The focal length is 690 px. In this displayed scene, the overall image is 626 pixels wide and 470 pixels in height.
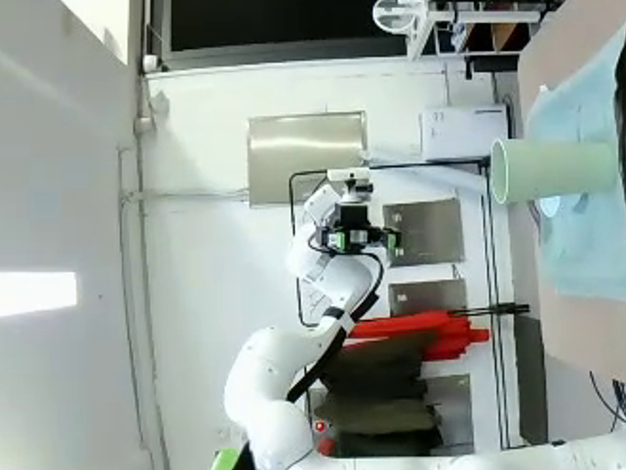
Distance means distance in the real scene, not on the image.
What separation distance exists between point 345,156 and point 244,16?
115.2 cm

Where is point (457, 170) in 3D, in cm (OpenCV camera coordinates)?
(92.0, -42.0, 435.6)

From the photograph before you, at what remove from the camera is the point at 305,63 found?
4.357 m

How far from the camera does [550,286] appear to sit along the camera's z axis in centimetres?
118.1

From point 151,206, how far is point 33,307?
146.6 centimetres

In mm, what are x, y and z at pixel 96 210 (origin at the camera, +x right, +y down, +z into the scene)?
(-1219, -143, 3751)

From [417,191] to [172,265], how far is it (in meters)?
1.626

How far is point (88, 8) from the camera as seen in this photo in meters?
4.088

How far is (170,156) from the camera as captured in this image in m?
4.372

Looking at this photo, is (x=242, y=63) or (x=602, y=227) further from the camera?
(x=242, y=63)

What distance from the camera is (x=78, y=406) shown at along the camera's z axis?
128.10 inches

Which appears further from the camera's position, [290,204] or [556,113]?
[290,204]

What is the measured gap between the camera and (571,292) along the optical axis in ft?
3.496

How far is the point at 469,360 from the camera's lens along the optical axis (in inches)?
169.12

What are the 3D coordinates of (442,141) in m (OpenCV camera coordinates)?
(0.808, -0.595, 4.297)

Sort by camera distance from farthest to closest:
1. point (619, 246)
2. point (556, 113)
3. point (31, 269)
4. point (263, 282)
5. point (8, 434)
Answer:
point (263, 282)
point (31, 269)
point (8, 434)
point (556, 113)
point (619, 246)

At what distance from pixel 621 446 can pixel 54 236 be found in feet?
9.446

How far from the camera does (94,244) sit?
368.1cm

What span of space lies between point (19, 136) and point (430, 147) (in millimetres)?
2472

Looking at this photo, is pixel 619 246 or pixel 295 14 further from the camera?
pixel 295 14

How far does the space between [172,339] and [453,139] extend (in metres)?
2.187

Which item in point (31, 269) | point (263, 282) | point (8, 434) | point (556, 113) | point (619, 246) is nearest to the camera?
point (619, 246)

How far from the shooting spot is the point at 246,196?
170.59 inches
